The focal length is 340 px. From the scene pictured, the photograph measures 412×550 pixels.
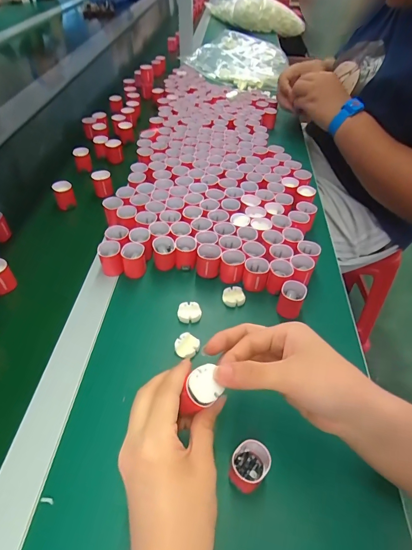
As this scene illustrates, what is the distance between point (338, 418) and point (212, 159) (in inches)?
18.49

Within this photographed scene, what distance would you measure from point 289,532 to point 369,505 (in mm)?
70

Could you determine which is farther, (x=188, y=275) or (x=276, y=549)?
(x=188, y=275)

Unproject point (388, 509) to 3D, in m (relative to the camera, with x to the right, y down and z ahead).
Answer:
(0.147, 0.190, 0.271)

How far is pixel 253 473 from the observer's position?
0.922 feet

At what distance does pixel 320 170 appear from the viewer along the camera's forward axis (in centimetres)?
78.5

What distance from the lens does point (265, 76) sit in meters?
0.95

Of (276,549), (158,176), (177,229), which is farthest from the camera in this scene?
(158,176)

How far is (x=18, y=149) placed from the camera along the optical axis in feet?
4.22

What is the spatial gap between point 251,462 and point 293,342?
115 mm

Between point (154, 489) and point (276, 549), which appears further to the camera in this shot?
point (276, 549)

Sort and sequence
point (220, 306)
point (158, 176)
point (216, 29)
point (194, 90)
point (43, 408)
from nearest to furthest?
point (43, 408) → point (220, 306) → point (158, 176) → point (194, 90) → point (216, 29)

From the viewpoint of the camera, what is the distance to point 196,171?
0.55 metres

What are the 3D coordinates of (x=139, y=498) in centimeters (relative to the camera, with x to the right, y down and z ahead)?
(-3.9, 13.2, 19.8)

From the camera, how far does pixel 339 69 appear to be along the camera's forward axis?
75.3cm

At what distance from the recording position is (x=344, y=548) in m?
0.26

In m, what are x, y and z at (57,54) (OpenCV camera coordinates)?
(-1.033, -1.537, 2.347)

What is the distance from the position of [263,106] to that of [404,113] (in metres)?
0.29

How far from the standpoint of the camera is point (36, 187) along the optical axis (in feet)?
4.53

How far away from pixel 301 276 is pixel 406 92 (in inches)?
17.45

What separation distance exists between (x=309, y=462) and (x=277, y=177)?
41.6cm

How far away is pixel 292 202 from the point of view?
0.51 metres

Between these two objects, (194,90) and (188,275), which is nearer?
(188,275)
